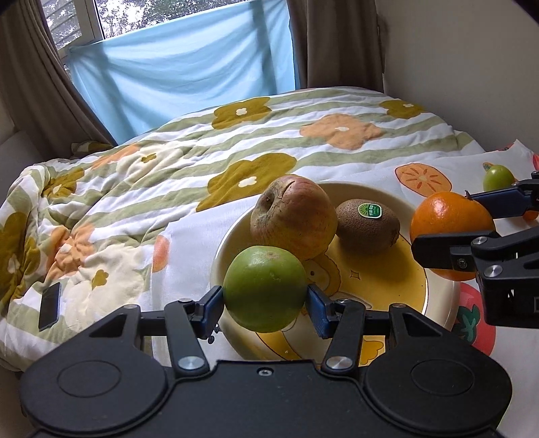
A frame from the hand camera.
Suppose the green fruit near x=264, y=286 slid a tiny bit left within the picture. Would its on-screen distance from the kiwi grow?
(A) yes (B) no
Answer: (A) yes
Scanning the photo from the right edge inward, does the kiwi show up earlier than the green fruit near x=264, y=286?
(A) no (B) yes
Answer: (B) yes
